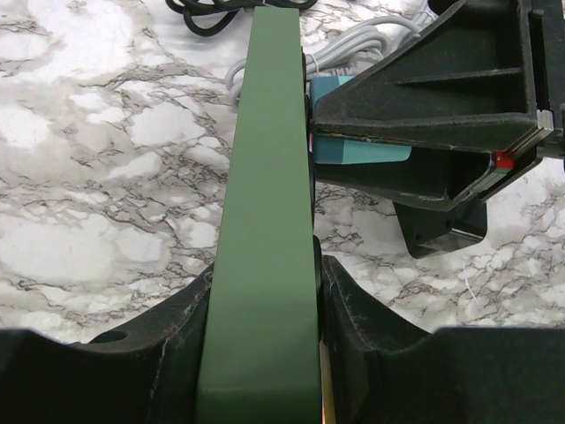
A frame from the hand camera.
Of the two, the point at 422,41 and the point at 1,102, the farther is the point at 1,102.
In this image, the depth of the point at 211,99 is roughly 13.4 inches.
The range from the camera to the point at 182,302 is 3.8 inches.
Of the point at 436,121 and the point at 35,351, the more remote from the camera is the point at 436,121.
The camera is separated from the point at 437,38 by 6.4 inches.
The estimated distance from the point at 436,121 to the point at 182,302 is 4.4 inches.
